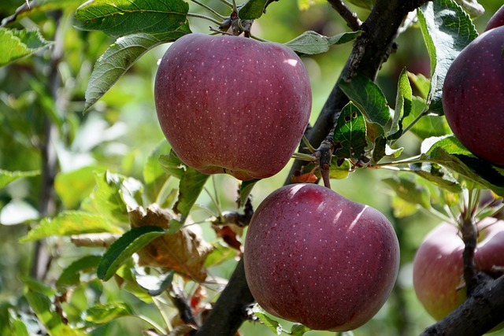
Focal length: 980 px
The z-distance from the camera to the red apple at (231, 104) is 46.5cm.
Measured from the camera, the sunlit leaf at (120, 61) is 49.3cm away.
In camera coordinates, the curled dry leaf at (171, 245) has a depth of 59.1cm.
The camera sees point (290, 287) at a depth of 48.1cm.
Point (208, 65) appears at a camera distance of 46.5cm.
